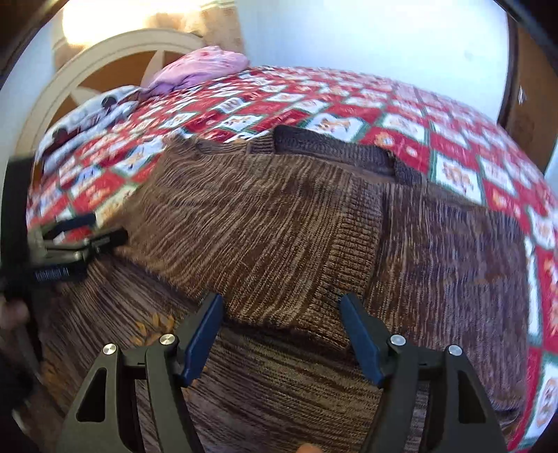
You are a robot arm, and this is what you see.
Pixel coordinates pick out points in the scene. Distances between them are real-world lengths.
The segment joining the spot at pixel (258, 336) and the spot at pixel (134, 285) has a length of 9.9 cm.
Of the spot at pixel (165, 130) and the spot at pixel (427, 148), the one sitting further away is the spot at pixel (165, 130).
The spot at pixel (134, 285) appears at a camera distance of 12.6 cm.
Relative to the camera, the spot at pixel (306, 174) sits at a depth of 16.6 cm.
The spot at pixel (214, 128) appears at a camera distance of 34.3 cm.
